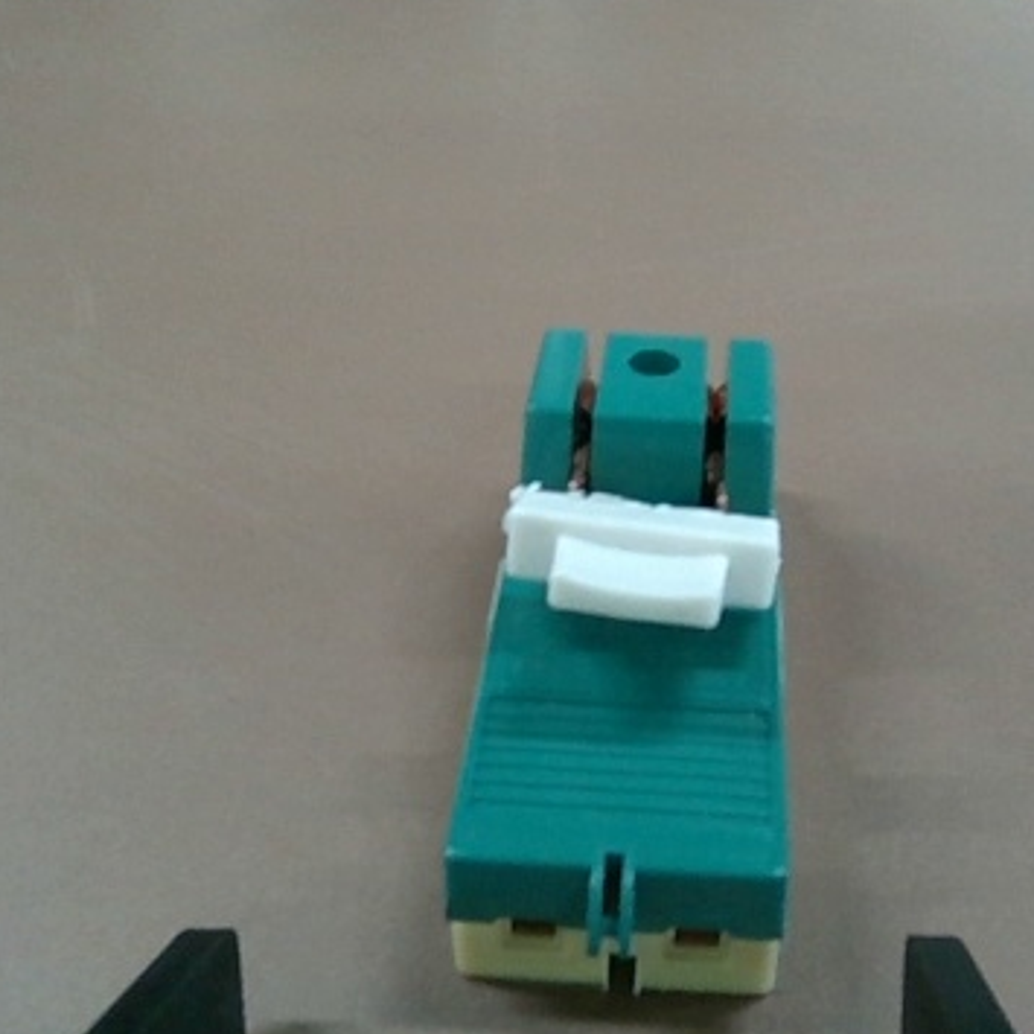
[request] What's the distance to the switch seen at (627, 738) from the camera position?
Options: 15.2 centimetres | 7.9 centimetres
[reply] 15.2 centimetres
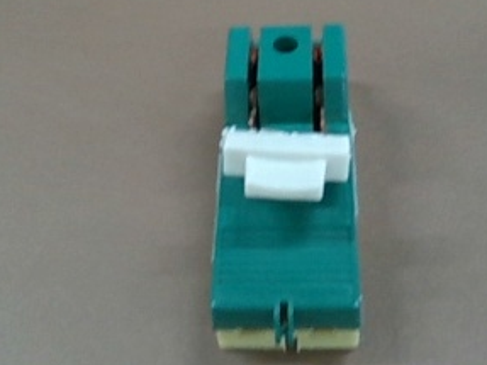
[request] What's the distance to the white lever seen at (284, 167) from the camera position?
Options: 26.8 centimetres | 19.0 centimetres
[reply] 19.0 centimetres
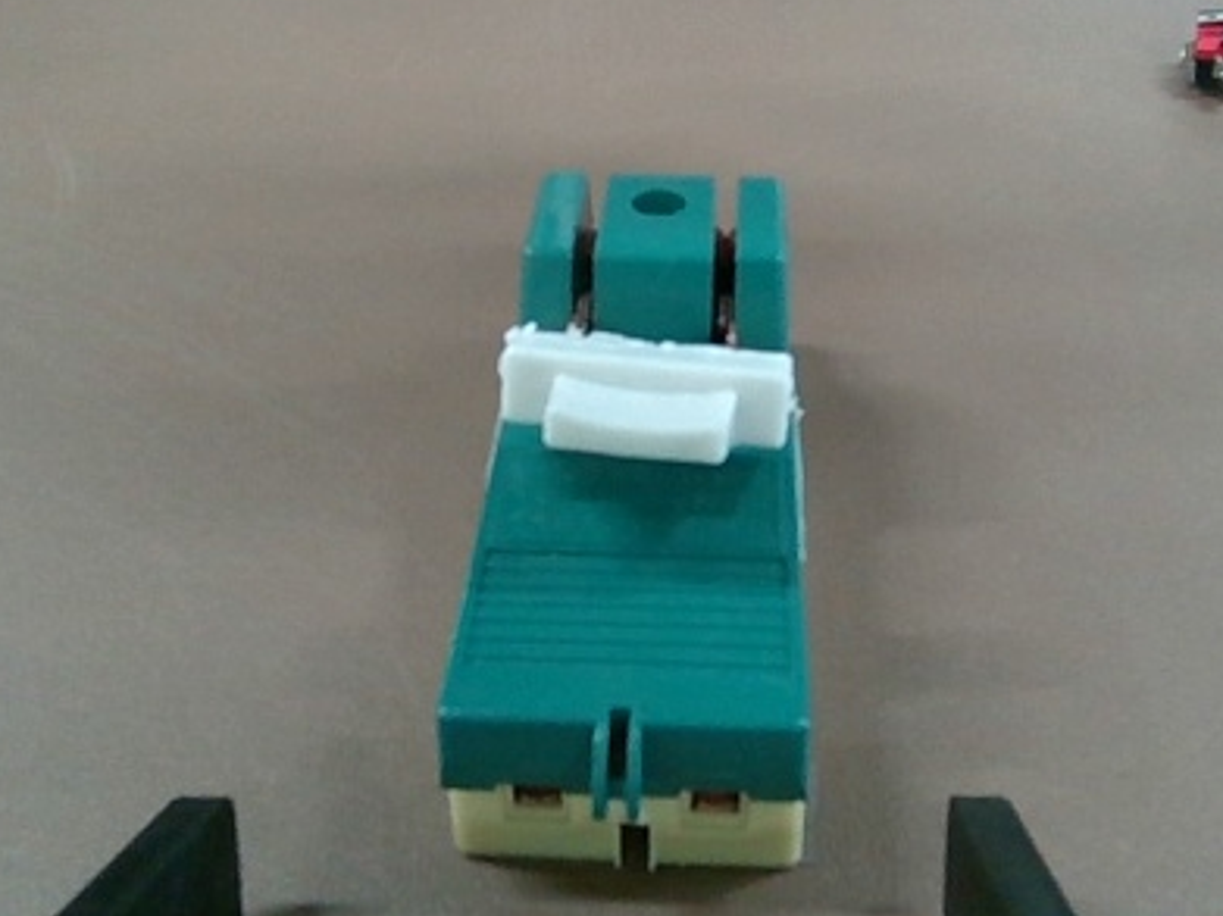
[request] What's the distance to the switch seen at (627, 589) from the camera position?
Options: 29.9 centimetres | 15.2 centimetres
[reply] 15.2 centimetres
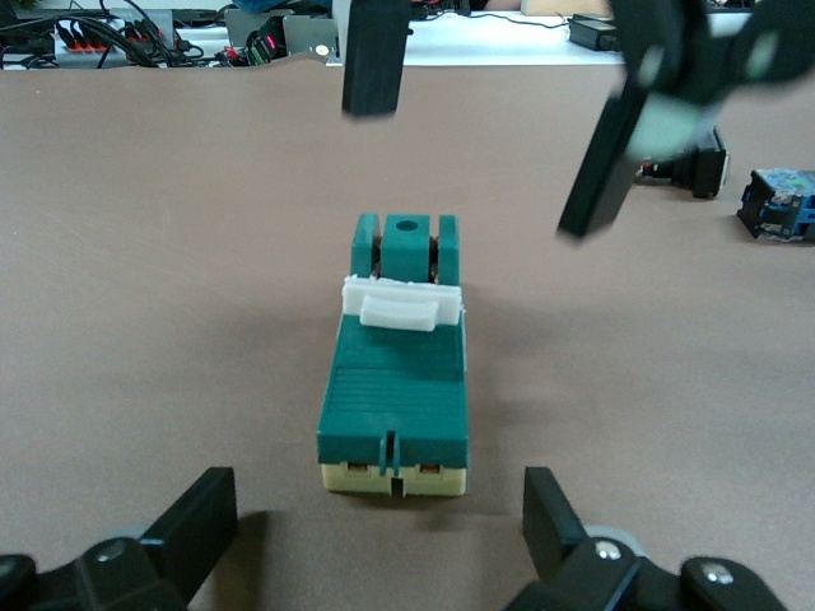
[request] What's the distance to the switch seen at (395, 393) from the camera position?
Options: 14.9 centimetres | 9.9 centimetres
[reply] 14.9 centimetres
